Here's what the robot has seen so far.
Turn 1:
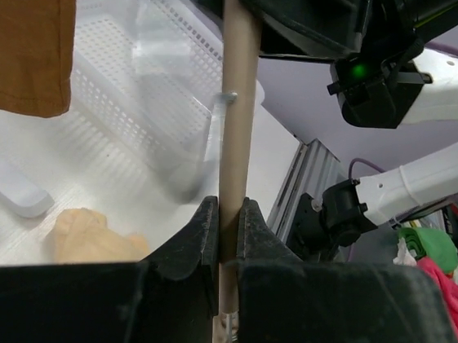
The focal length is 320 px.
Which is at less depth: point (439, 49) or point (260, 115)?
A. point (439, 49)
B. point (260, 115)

A

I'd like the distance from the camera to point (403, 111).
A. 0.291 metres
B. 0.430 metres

A

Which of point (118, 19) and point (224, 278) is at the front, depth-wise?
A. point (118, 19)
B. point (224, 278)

B

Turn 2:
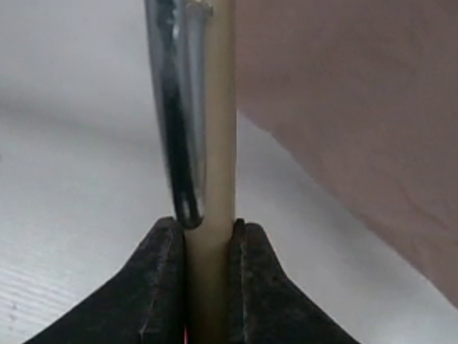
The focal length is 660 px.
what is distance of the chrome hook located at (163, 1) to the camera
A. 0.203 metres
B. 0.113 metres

B

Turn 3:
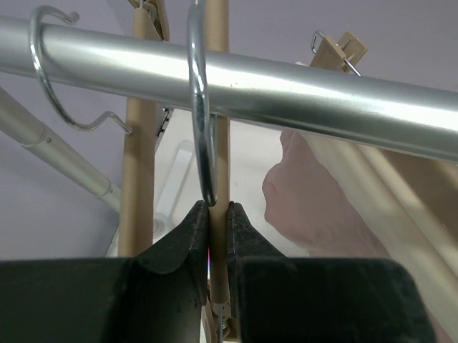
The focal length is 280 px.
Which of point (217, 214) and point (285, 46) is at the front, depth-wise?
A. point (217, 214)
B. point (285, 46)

A

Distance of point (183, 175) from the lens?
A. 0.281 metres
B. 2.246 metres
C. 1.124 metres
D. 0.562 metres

D

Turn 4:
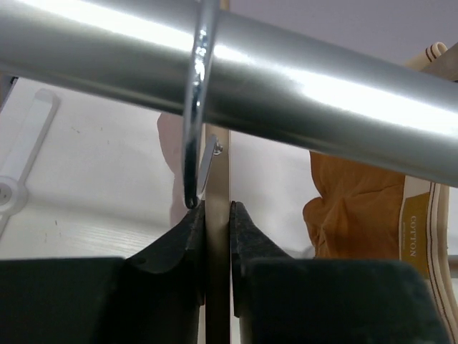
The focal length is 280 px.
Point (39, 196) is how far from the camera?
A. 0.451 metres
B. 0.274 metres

A

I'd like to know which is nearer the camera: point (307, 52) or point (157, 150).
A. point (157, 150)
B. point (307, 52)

B

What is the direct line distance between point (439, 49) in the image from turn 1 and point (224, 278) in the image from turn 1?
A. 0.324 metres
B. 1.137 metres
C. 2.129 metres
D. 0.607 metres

A

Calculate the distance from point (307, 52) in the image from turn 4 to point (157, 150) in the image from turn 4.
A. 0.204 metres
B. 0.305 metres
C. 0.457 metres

C

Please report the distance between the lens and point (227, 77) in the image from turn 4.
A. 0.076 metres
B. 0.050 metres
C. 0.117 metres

A

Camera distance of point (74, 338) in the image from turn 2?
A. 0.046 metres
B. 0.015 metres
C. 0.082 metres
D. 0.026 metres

C

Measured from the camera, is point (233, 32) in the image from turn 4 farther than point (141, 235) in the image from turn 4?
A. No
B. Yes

A

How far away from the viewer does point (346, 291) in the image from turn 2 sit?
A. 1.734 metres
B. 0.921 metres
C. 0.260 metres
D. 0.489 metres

D

